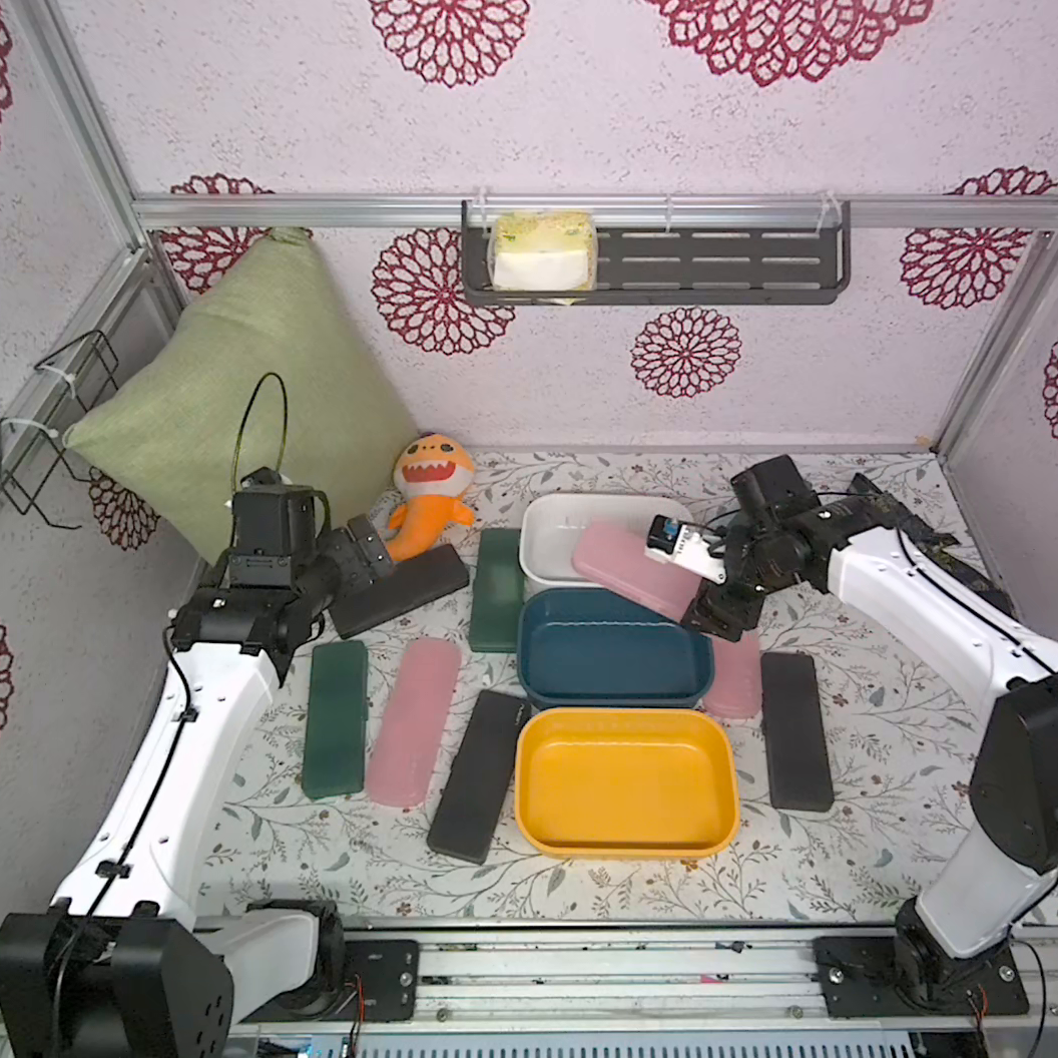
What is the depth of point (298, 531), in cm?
61.1
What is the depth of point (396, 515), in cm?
112.9
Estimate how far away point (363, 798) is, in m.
0.878
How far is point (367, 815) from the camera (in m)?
0.865
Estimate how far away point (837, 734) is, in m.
0.927
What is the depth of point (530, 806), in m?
0.872
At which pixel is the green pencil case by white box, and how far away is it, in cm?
(499, 588), 105.5 cm
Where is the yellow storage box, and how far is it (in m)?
(663, 779), 0.878 m
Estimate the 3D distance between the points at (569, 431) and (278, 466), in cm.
63.8
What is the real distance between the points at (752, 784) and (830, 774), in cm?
9.0
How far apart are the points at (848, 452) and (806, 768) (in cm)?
58.8
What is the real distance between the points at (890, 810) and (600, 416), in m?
0.706
